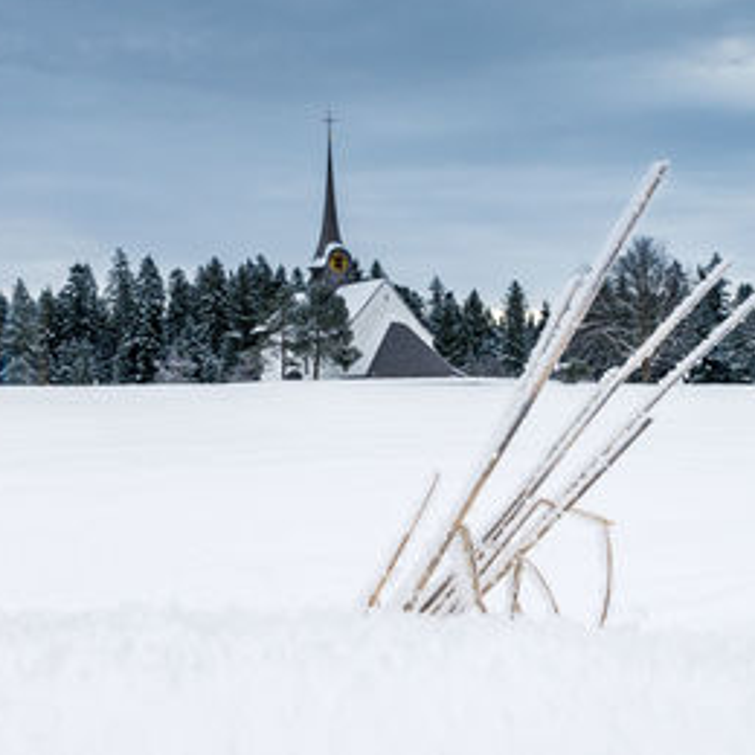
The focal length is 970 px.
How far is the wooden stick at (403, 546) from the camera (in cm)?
134.8
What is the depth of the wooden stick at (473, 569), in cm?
114.9
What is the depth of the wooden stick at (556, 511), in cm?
125.7
